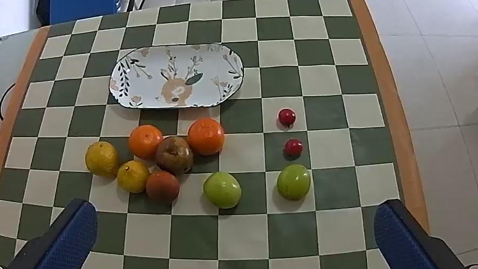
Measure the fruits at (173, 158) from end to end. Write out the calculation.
True size ≈ 6.4 cm
Opposite edges: (173, 135), (173, 174)
Size in pixels = 174 - 135 = 39 px
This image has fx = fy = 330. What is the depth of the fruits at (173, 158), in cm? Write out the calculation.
Depth = focal length × true size / size in pixels = 330 × 6.4 / 39 = 54.2 cm
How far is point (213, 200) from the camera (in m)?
0.507
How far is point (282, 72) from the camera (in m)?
0.669
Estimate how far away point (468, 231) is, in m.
1.080
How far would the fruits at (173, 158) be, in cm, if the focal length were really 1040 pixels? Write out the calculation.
Depth = focal length × true size / size in pixels = 1040 × 6.4 / 39 = 170.7 cm
